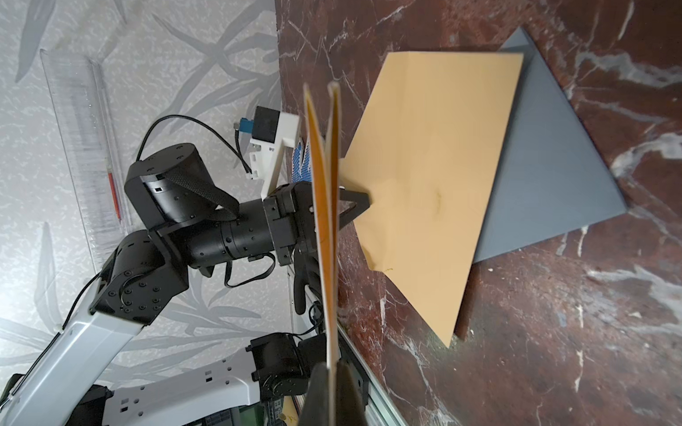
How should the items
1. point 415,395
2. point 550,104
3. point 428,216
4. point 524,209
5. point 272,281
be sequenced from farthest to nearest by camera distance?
1. point 272,281
2. point 415,395
3. point 428,216
4. point 524,209
5. point 550,104

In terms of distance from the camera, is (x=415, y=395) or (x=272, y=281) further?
(x=272, y=281)

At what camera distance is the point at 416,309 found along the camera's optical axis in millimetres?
320

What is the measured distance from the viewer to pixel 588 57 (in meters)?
0.154

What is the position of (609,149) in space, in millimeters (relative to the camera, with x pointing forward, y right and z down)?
(153, 133, -30)

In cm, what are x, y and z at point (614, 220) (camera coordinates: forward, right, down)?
(15.7, 13.8, 0.3)

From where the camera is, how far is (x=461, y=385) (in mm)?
277

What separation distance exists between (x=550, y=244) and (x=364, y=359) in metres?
0.342

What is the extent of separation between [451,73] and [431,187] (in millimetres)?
86

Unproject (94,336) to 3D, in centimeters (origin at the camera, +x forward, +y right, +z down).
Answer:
(28.7, -24.2, 11.3)

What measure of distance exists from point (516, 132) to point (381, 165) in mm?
148

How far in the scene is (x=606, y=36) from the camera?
0.479ft

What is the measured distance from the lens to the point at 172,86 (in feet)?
1.911

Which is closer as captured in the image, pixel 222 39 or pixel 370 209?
pixel 370 209

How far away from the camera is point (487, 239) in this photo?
225mm

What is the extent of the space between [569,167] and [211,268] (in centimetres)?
33.0

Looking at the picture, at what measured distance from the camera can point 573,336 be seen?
184 mm

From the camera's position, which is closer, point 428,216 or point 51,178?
point 428,216

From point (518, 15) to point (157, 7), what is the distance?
623mm

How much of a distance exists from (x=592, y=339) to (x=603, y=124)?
110 millimetres

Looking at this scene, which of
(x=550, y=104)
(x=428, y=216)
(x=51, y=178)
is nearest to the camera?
(x=550, y=104)

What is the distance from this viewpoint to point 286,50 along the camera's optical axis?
55.1 centimetres

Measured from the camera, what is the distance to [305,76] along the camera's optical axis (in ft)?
1.615
